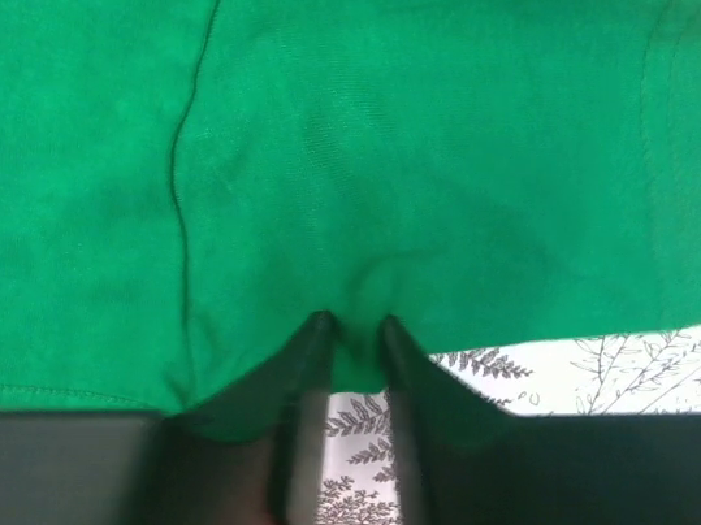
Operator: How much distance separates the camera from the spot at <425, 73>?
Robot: about 12.0 cm
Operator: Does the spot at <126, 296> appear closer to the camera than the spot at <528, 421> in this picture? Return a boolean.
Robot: false
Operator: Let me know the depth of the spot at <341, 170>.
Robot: about 13.1 cm
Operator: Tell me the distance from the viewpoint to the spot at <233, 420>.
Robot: about 7.3 cm
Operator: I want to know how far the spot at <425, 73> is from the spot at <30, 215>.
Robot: about 11.1 cm
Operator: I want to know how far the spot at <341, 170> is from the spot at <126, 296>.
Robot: about 7.3 cm
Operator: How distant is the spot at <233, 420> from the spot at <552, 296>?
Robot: about 10.3 cm
